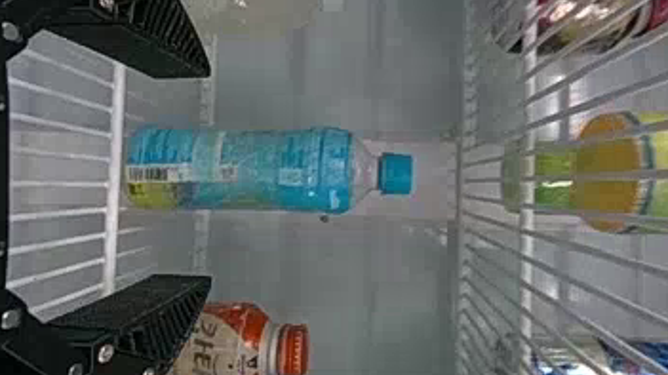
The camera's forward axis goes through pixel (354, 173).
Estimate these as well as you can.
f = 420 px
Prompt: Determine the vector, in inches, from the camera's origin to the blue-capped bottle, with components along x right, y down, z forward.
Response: (-1.5, -0.1, 11.0)

